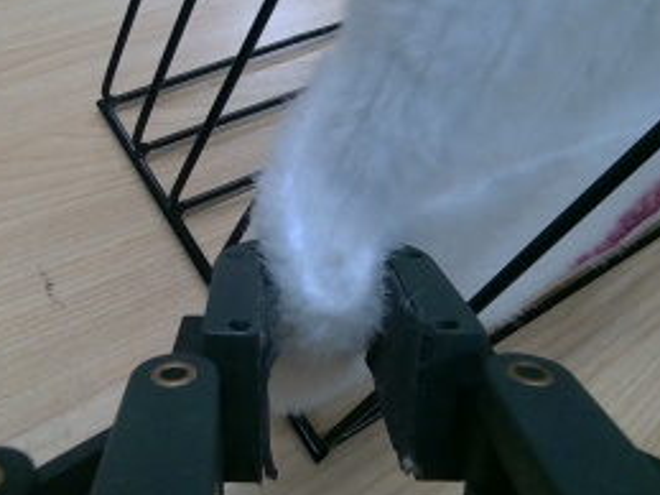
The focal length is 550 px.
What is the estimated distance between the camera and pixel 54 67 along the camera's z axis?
0.738 ft

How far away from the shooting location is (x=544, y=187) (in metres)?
0.111

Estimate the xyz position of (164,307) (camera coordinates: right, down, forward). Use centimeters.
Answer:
(-5.4, 1.9, 17.3)

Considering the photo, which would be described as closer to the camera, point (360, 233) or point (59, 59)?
point (360, 233)

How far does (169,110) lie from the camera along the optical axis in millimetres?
221

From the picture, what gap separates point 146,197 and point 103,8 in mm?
118

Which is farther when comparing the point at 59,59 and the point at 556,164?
the point at 59,59

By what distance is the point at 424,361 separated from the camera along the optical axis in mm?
71

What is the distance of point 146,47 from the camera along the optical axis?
241mm

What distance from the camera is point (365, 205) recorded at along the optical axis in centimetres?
9.0

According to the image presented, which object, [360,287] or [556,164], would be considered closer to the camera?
[360,287]

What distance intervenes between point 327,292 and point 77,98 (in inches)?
7.16

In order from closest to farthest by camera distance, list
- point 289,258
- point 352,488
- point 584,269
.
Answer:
point 289,258
point 352,488
point 584,269

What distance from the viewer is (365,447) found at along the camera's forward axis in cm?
16.1

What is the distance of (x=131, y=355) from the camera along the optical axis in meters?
0.162

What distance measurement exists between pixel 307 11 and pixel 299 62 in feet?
0.131

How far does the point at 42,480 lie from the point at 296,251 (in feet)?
0.151

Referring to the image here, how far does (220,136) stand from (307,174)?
0.144 metres

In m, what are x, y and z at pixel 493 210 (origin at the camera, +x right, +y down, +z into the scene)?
(0.029, -0.007, 0.106)

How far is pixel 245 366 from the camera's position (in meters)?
0.070

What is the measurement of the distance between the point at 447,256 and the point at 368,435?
7.9 centimetres

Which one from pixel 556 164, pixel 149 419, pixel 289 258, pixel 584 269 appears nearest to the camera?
pixel 149 419

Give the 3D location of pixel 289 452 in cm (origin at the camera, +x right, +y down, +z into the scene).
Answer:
(-1.2, 5.8, 15.6)
